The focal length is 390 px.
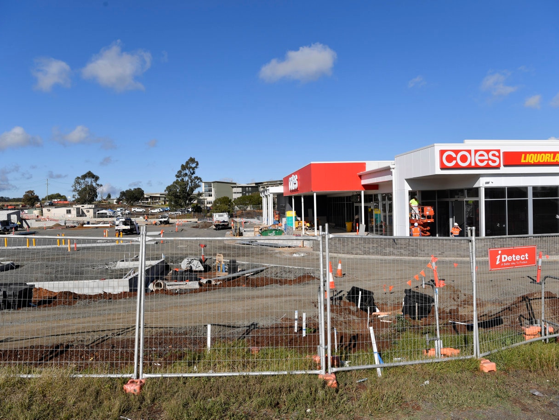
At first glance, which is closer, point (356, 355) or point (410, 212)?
point (356, 355)

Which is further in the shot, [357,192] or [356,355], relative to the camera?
[357,192]

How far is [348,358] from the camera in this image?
5.86 m

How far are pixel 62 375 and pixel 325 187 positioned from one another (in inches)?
910

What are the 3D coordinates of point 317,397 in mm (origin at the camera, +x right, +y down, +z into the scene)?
(453, 2207, 4639)

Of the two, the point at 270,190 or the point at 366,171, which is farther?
the point at 270,190

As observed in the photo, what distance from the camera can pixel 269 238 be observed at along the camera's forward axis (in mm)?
6224

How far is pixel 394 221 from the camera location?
22.9m

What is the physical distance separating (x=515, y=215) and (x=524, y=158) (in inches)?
109

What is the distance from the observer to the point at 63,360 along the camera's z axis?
226 inches

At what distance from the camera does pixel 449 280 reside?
390 inches

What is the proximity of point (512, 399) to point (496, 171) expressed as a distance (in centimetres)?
1649

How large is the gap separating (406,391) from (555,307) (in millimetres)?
4995

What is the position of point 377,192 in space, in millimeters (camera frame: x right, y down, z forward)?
(6666, -1195, 26639)

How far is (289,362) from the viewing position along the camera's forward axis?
17.6 feet

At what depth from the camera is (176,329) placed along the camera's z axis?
7.70 meters

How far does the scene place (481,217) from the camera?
19065mm

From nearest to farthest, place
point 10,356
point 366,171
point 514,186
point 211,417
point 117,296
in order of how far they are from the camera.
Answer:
point 211,417
point 10,356
point 117,296
point 514,186
point 366,171

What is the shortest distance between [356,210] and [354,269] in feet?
65.0

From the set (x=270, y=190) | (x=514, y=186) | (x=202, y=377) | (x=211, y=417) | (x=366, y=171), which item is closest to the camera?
(x=211, y=417)

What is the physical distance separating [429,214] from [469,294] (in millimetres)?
11977

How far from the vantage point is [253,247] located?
8.69 metres

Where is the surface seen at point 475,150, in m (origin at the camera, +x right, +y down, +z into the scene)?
(9.26, -2.78, 18.42)
